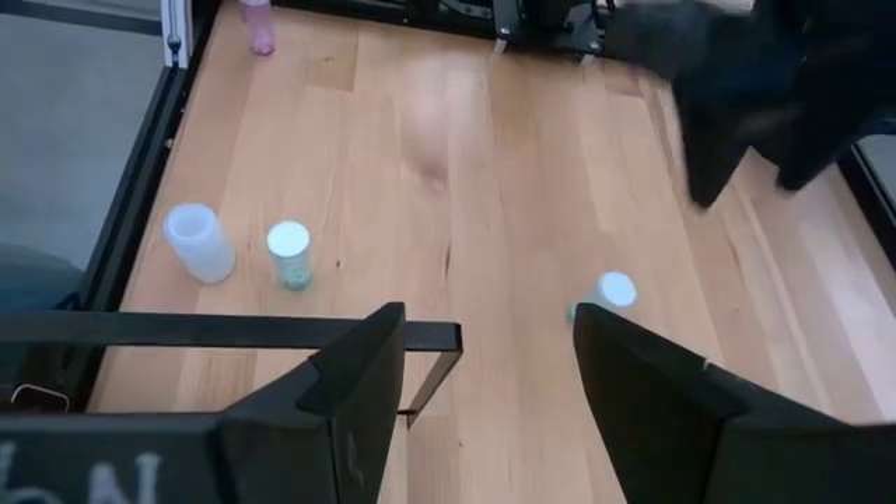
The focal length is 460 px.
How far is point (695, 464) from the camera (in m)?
0.07
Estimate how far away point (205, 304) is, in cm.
32.7
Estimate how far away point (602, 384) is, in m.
0.09
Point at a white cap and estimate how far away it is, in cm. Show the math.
Position in the image: (287, 235)
Endpoints: (266, 239), (308, 239)
Size in the image = 308 − 266 = 42 px
Actual size ≈ 2.7 cm
Depth = focal length × actual size ÷ size in the image = 460 × 2.7 ÷ 42 = 29.6 cm
